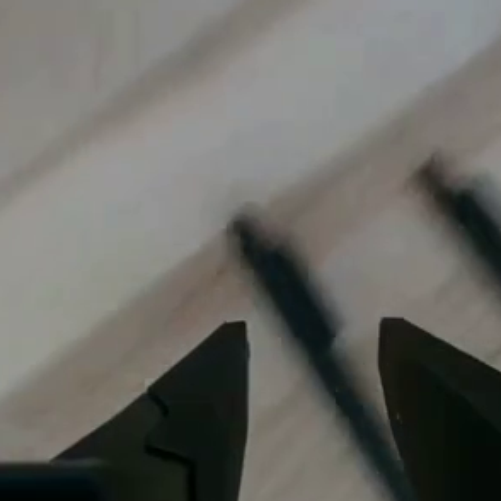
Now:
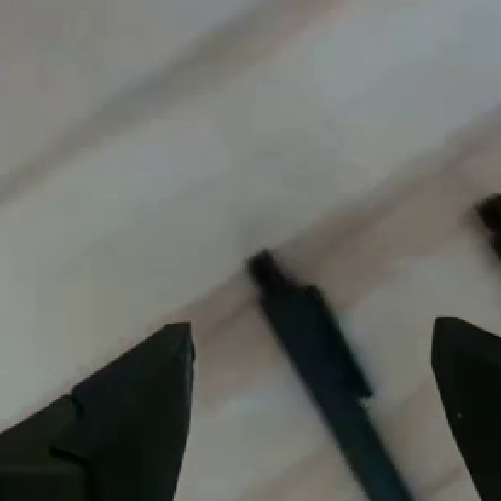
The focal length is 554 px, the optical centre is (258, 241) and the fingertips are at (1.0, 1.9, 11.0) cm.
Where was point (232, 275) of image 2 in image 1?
[219, 230]
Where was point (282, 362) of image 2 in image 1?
[264, 308]
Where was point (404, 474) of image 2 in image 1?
[367, 406]
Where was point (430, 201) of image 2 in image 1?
[384, 163]
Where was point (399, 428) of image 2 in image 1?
[365, 362]
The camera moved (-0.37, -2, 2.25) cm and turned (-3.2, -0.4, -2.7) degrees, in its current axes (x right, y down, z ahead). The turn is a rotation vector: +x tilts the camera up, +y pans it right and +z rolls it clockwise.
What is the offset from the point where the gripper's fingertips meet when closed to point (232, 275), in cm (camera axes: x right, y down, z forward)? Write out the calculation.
Match in image 1: (219, 230)
Lens distortion: small
Corrected for the turn = (219, 230) rotated by (3.2, 0.4, 2.7) degrees = (224, 197)
Shift in y = 197 - 275 = -78 px
Pixels from centre = 197 - 241 = -44 px
Depth = (focal length × move down - pixels from centre × move ahead) / shift = (554 × (-2) - (-44) × 2.25) / (-78) = (-1108 - (-99)) / (-78) = -1009 / (-78) = 12.9 cm
Right of the camera = (x - centre x) × depth / focal length = (232 - 258) × 12.9 / 554 = -0.6 cm
Down from the camera = (y - centre y) × depth / focal length = (275 - 241) × 12.9 / 554 = 0.8 cm
From the fingertips = (right, down, depth) - fingertips = (-0.6, 0.8, 12.9) - (1.0, 1.9, 11.0) = (-1.6, -1.1, 1.9) cm
Between the fingers? no
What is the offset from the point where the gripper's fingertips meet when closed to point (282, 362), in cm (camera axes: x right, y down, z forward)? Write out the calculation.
Match in image 1: (264, 308)
Lens distortion: small
Corrected for the turn = (264, 308) rotated by (3.2, 0.4, 2.7) degrees = (265, 277)
Shift in y = 277 - 362 = -85 px
Pixels from centre = 277 - 241 = 36 px
Depth = (focal length × move down - pixels from centre × move ahead) / shift = (554 × (-2) - 36 × 2.25) / (-85) = (-1108 - 81) / (-85) = -1189 / (-85) = 14.0 cm
Right of the camera = (x - centre x) × depth / focal length = (282 - 258) × 14.0 / 554 = 0.6 cm
Down from the camera = (y - centre y) × depth / focal length = (362 - 241) × 14.0 / 554 = 3.1 cm
From the fingertips = (right, down, depth) - fingertips = (0.6, 3.1, 14.0) - (1.0, 1.9, 11.0) = (-0.4, 1.2, 3.0) cm
Between the fingers? no
